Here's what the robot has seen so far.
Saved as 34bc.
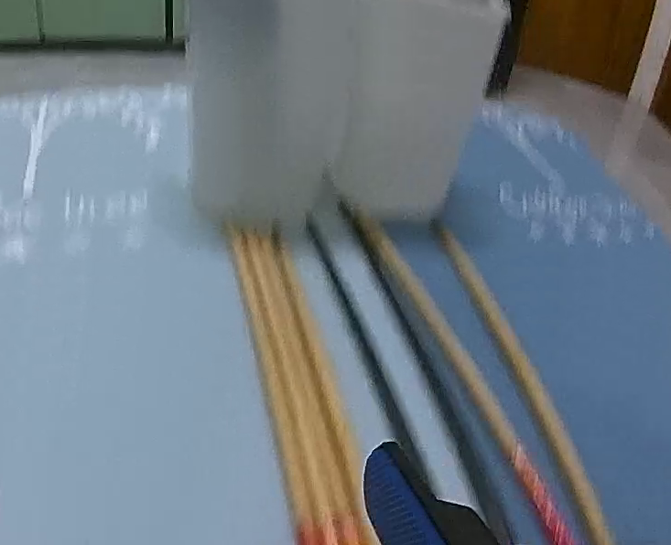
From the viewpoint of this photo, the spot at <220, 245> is 26.0cm away.
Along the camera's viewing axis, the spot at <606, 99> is 235.1cm out.
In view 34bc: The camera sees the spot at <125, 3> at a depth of 163.0cm.
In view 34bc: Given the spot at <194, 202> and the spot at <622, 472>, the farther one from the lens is the spot at <194, 202>.
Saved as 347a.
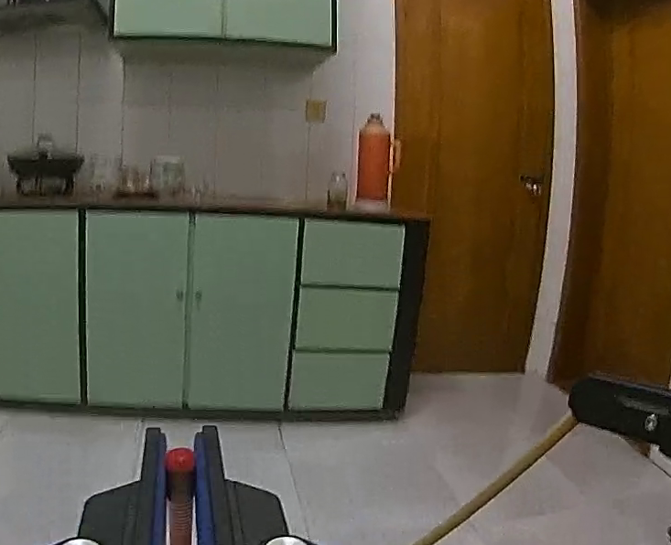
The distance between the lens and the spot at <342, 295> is 196.1cm.
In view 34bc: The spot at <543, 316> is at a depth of 26.8cm.
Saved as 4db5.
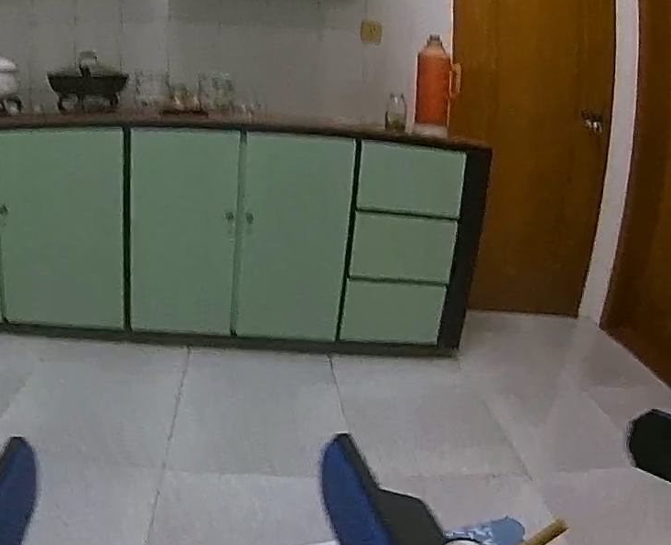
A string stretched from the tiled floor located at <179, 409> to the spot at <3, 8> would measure 180.5cm.
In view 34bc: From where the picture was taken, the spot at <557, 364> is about 24.5cm away.
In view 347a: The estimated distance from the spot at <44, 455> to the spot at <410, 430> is 131.7cm.
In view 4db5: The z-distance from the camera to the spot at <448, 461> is 146.6cm.
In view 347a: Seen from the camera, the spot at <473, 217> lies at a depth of 264.1cm.
